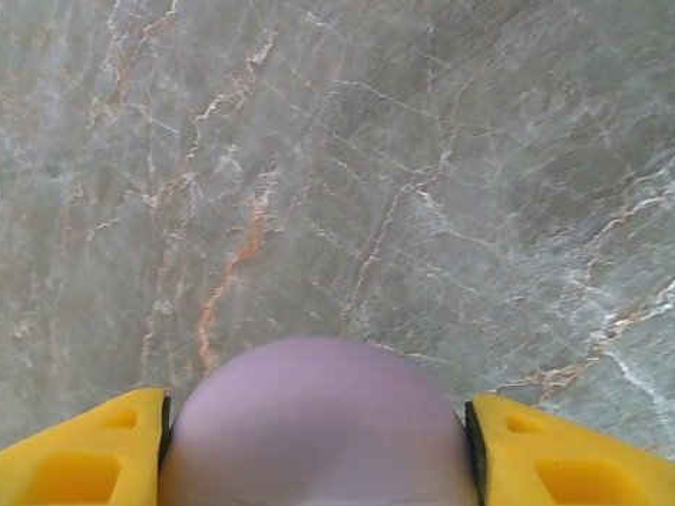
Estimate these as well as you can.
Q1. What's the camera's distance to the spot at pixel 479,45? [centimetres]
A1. 13.6cm

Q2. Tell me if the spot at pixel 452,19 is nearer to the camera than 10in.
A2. yes

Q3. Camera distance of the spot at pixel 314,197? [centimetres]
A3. 18.0cm

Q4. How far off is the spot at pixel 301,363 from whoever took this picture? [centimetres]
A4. 8.3cm

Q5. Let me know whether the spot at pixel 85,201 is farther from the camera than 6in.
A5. yes

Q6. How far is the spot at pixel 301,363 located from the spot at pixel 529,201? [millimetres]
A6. 84mm

